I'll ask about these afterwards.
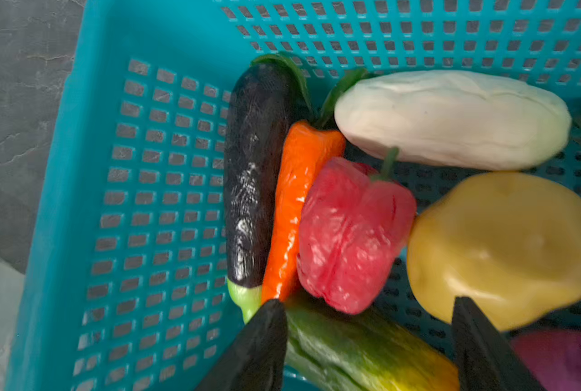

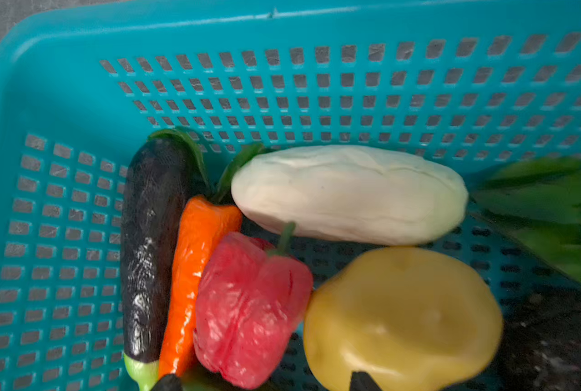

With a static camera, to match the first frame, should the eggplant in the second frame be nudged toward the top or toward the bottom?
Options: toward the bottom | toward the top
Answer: toward the top
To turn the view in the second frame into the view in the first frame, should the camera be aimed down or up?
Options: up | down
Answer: down
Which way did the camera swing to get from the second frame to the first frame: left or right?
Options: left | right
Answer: left
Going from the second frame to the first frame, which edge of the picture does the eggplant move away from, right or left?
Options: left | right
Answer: left
